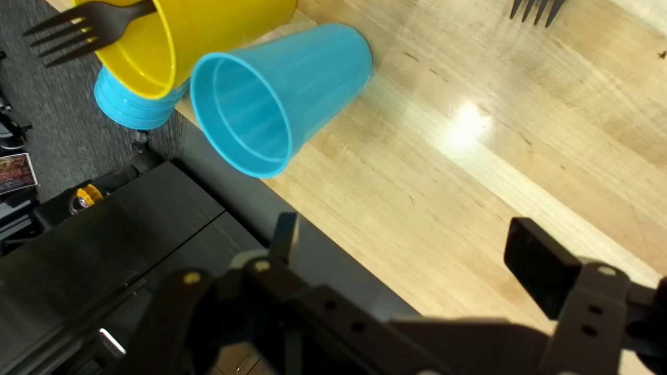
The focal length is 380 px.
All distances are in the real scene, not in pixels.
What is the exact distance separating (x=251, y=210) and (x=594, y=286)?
2.326 meters

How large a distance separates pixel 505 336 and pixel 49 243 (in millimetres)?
2222

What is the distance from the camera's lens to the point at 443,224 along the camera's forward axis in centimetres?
32.9

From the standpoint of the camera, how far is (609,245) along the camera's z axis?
0.853 feet

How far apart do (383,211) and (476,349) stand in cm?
27.5

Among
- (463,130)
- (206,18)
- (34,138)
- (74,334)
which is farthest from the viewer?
(34,138)

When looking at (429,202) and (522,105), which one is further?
(429,202)

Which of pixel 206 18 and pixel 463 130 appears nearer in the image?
pixel 206 18

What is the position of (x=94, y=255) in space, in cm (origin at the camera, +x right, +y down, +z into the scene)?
(-116.5, 33.3, 185.8)

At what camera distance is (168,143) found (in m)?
2.525

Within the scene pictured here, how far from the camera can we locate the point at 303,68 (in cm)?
21.1

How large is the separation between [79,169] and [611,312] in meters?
4.095

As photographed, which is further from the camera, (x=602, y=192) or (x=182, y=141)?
(x=182, y=141)

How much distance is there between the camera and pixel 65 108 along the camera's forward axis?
3.016 meters

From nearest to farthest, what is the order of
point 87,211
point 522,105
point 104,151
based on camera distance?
1. point 522,105
2. point 87,211
3. point 104,151

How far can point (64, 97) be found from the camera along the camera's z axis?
292.7cm

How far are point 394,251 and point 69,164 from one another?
3988 mm

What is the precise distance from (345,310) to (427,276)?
0.307m

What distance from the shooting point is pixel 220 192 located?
2458mm

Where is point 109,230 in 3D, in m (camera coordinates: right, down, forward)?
(-1.155, 0.222, 1.971)

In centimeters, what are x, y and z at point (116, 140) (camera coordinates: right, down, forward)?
(-161.0, -34.6, 283.3)

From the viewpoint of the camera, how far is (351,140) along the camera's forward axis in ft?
1.097

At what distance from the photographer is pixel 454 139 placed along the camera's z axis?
280mm
